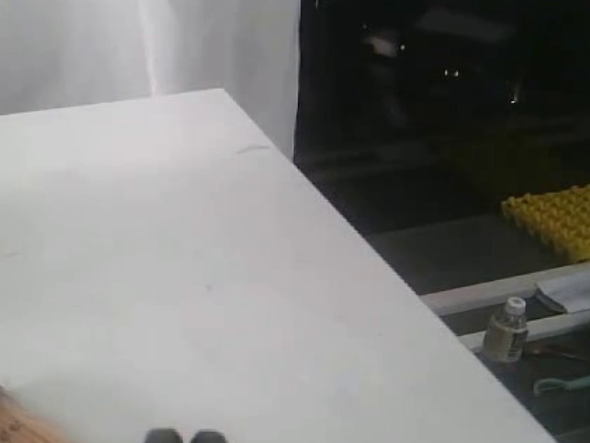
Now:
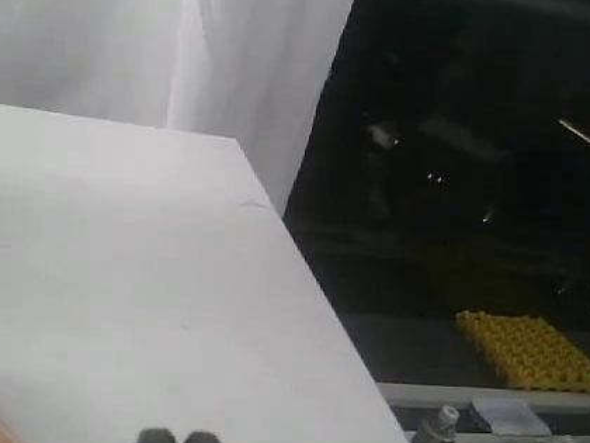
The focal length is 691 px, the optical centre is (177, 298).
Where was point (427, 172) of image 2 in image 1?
[441, 69]
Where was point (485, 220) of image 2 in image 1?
[513, 101]
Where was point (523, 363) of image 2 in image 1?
[582, 234]
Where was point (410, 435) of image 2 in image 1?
[479, 336]
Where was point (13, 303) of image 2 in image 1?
[37, 305]
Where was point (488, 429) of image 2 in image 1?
[561, 310]
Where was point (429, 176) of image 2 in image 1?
[444, 73]
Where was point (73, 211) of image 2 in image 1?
[77, 202]
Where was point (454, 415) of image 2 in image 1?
[521, 305]
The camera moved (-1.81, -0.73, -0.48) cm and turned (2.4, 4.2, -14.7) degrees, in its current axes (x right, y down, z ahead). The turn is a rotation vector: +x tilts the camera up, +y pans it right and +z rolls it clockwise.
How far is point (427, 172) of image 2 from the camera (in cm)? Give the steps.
In image 1: (441, 69)
Lens distortion: small
Corrected for the turn = (441, 69) rotated by (-2.4, -4.2, 14.7) degrees = (426, 171)
Disparity in x = 426 - 427 = -1 px, too small to triangulate
Depth by eye ~ 176.9 cm
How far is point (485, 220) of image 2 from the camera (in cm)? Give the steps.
In image 1: (513, 101)
Lens distortion: small
Corrected for the turn = (513, 101) rotated by (-2.4, -4.2, 14.7) degrees = (484, 219)
Disparity in x = 484 - 485 = -1 px, too small to triangulate
Depth by eye ~ 185.4 cm
